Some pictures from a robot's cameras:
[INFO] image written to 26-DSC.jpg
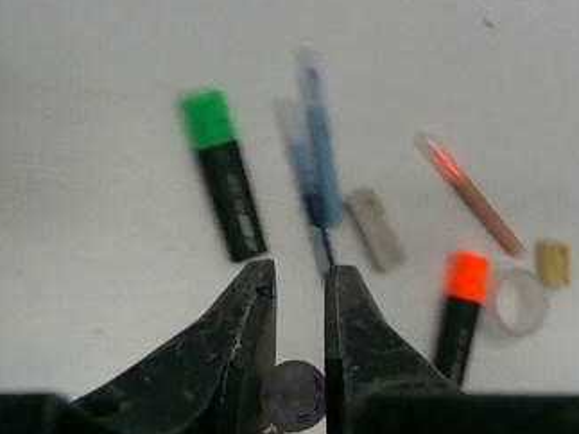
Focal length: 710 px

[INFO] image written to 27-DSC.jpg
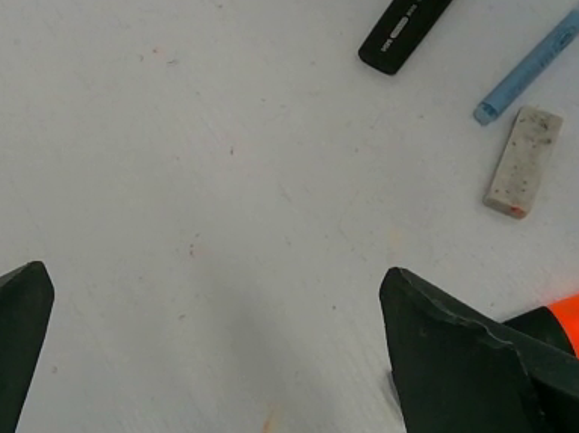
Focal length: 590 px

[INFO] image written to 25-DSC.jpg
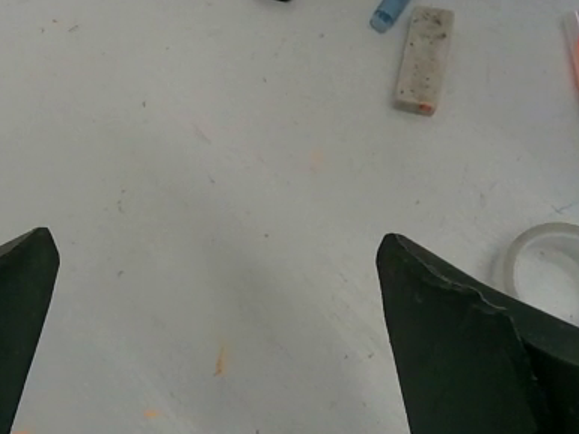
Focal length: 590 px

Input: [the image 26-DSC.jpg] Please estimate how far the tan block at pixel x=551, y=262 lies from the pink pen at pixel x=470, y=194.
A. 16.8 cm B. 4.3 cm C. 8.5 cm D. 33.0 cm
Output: C.
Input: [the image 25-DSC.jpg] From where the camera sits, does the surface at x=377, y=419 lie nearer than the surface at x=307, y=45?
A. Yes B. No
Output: A.
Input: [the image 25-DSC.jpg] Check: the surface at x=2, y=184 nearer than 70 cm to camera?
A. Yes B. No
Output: A.
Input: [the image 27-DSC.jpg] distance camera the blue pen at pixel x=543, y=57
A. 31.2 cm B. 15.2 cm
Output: A.
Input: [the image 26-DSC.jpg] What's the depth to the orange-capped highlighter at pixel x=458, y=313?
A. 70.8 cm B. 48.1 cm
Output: B.
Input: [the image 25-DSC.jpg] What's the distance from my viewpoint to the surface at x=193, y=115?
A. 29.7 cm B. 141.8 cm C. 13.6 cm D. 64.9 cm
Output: A.
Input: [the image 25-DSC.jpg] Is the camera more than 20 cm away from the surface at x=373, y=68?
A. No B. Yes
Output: B.
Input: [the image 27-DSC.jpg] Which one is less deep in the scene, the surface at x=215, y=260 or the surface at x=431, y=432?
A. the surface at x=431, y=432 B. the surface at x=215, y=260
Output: A.
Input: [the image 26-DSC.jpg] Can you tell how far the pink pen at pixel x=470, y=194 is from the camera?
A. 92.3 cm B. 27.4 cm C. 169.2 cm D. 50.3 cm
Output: D.
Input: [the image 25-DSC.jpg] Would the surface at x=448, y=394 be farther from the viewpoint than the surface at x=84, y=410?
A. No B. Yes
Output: A.
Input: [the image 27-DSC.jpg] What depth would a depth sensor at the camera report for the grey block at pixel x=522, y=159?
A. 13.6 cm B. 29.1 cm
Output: B.
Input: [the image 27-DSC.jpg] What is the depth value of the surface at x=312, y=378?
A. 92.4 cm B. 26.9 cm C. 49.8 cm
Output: B.
